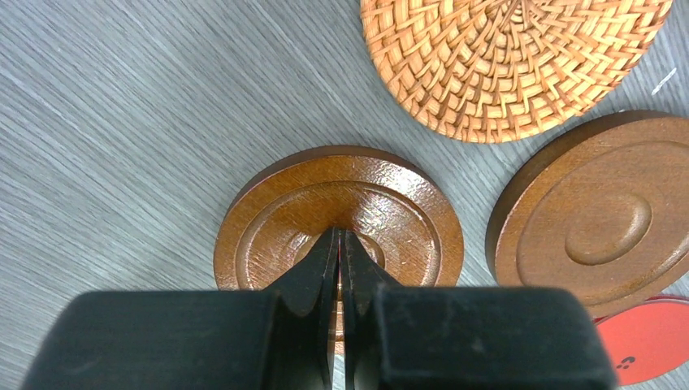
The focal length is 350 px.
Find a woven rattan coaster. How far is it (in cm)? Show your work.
Location: (496, 67)
Edges: (379, 71), (628, 71)
Span in the image = 628 − 379 = 249 px
Physical span ≈ 9.3 cm
Depth = focal length × physical span ÷ span in the image = 350 × 9.3 ÷ 249 = 13.1 cm
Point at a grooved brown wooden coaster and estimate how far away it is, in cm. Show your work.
Location: (348, 187)
Edges: (224, 218), (455, 215)
Span in the image = √((455 − 224)² + (218 − 215)²) = 231 px
Physical span ≈ 9.4 cm
Depth = focal length × physical span ÷ span in the image = 350 × 9.4 ÷ 231 = 14.2 cm
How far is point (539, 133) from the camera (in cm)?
13.9
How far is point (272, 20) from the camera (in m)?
0.116
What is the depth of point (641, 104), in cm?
14.2
